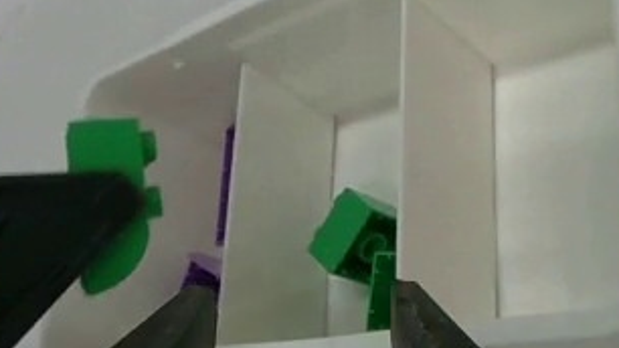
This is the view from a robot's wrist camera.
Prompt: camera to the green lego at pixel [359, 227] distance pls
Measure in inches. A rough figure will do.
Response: 12 inches.

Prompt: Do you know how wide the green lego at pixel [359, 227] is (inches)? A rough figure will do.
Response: 1 inch.

